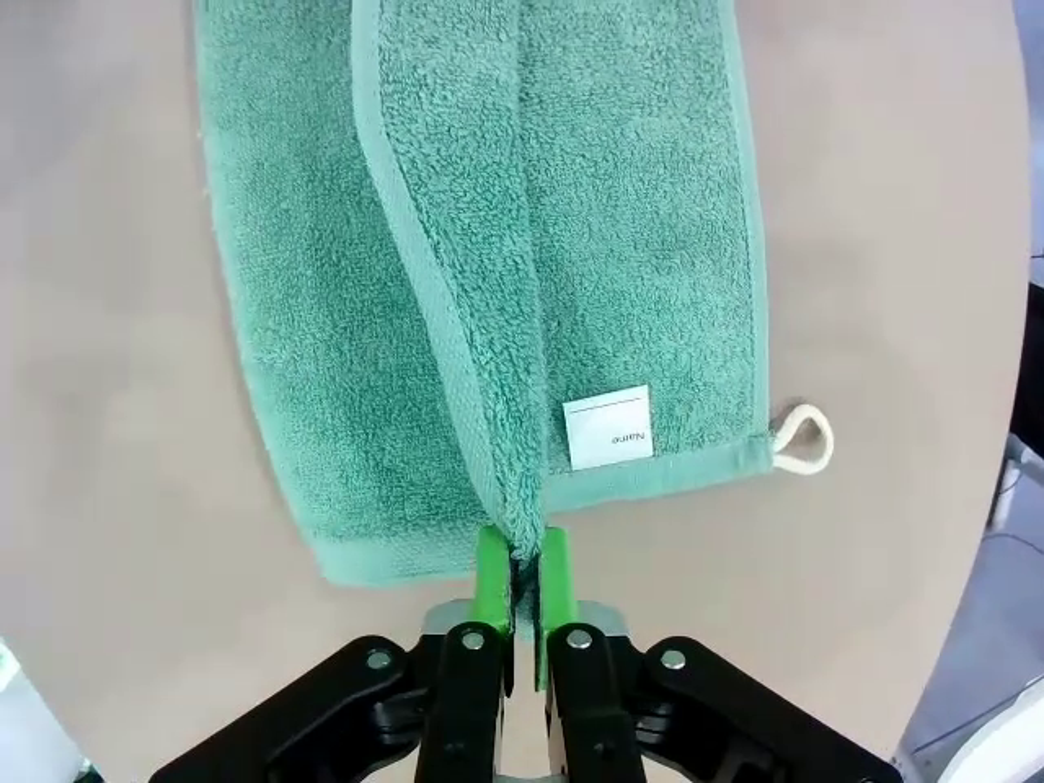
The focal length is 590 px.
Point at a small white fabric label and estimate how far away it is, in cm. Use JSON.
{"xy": [607, 424], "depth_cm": 21.4}
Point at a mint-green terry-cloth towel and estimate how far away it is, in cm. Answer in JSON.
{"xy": [486, 221], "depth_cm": 14.9}
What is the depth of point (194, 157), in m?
0.170
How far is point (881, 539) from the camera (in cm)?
25.7
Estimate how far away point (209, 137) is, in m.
0.168
